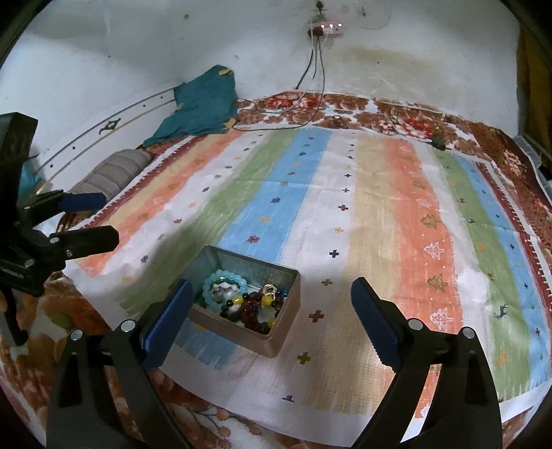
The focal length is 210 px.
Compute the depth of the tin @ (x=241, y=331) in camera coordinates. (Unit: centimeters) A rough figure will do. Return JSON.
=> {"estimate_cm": 19}
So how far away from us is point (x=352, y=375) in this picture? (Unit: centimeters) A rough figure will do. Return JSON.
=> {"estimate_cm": 18}
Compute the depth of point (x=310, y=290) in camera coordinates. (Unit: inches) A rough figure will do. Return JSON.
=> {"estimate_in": 11}
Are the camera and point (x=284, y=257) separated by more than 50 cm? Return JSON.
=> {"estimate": false}
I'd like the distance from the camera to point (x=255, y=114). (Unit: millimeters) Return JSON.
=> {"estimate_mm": 933}
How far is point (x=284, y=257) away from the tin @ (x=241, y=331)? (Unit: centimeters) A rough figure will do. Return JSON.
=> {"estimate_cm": 17}
